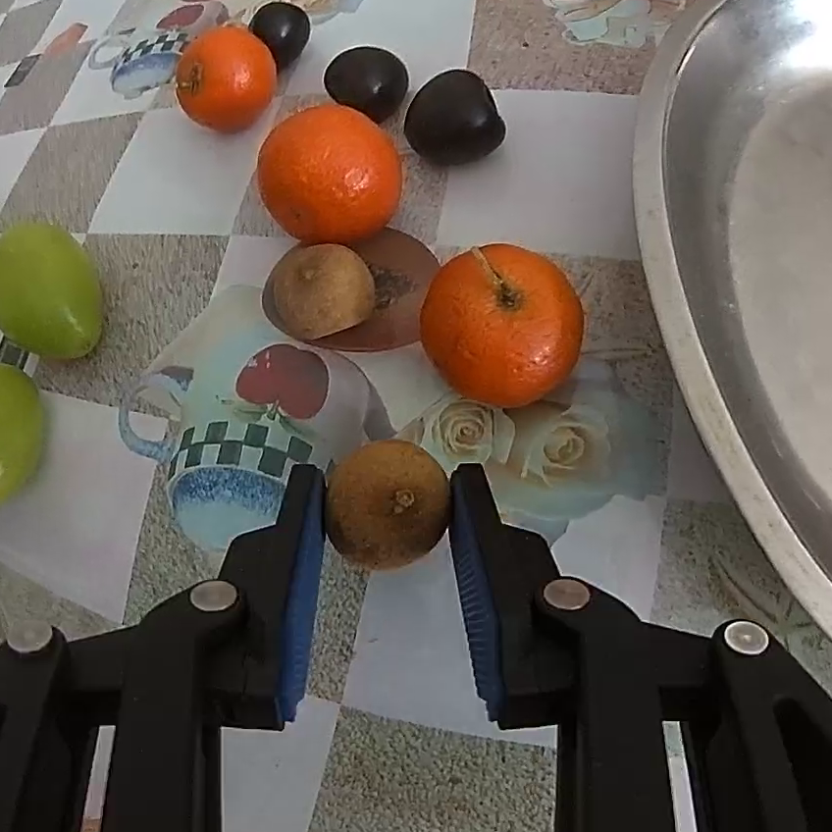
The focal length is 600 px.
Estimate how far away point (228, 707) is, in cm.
6.4
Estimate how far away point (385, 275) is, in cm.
16.8
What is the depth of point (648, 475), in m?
0.129
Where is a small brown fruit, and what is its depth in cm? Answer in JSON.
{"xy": [385, 514], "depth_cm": 10.8}
